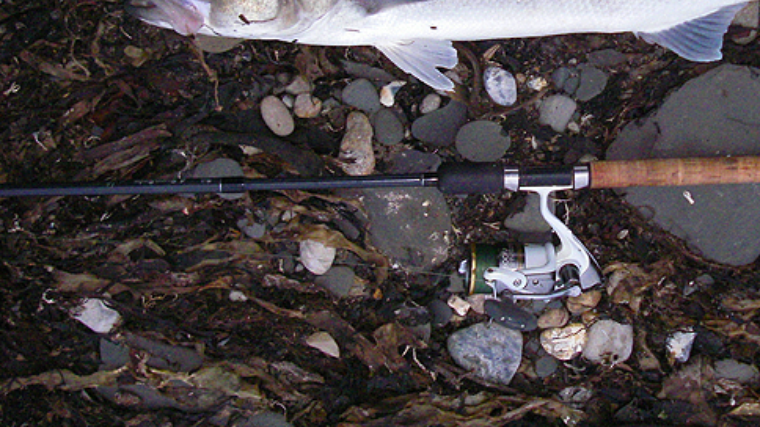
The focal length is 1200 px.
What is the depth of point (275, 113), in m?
1.04
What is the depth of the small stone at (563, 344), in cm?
101.1
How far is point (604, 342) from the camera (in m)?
1.00
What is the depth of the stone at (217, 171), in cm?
104.3
